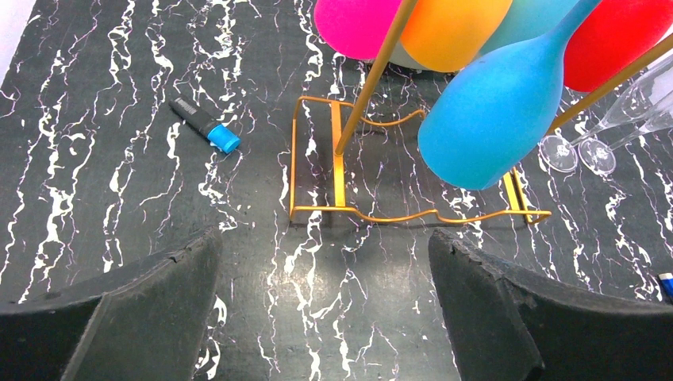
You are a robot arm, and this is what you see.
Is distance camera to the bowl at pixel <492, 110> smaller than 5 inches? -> No.
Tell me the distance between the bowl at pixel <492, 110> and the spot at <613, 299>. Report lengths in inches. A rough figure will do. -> approx 7 inches
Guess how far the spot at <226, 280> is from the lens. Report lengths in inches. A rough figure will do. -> Roughly 15 inches from the viewpoint.
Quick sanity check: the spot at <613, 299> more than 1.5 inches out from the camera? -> Yes.
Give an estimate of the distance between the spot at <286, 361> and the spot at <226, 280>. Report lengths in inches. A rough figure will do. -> Somewhere around 4 inches.
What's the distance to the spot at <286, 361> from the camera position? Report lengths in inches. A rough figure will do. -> 14 inches from the camera.
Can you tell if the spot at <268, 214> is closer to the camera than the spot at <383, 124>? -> Yes.
